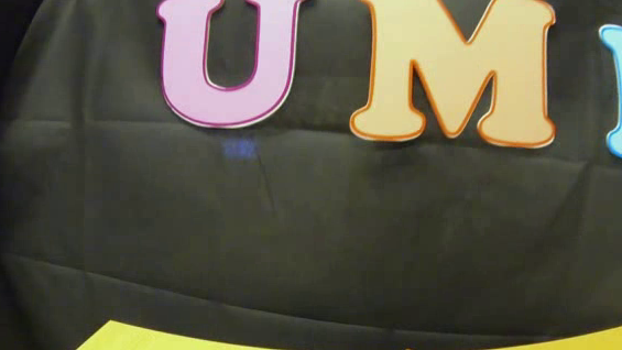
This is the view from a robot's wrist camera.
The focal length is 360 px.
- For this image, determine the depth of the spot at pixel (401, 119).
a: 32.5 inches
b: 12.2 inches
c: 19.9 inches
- c
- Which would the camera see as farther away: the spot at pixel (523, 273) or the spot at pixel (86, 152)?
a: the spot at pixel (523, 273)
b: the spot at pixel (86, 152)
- b
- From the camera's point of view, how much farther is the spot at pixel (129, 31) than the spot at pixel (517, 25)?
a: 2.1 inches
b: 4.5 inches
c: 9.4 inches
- b
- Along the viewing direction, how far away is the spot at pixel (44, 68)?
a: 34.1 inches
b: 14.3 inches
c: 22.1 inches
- c
